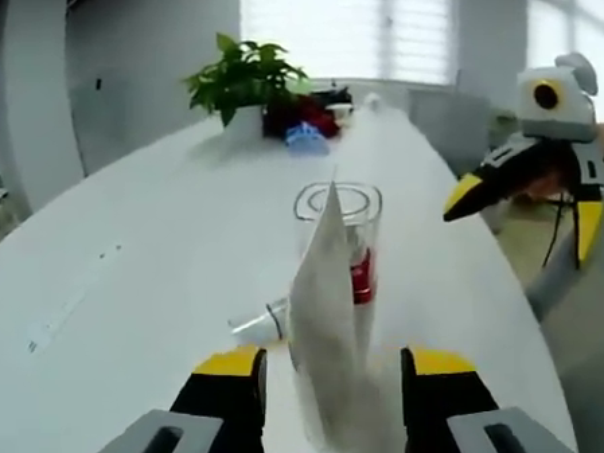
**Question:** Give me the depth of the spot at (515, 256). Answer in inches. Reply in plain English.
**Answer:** The depth of the spot at (515, 256) is 51.7 inches.

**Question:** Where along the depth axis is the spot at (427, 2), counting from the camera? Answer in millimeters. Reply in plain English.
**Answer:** The range from the camera to the spot at (427, 2) is 1486 millimeters.

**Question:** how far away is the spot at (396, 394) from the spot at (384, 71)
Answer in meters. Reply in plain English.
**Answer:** Straight-line distance, the spot at (384, 71) to the spot at (396, 394): 2.203 meters.

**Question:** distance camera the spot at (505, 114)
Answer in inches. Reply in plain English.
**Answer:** The depth of the spot at (505, 114) is 65.4 inches.

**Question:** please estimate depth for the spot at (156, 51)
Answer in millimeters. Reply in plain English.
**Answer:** The camera sees the spot at (156, 51) at a depth of 1940 millimeters.

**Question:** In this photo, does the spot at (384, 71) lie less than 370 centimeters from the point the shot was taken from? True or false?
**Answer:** True

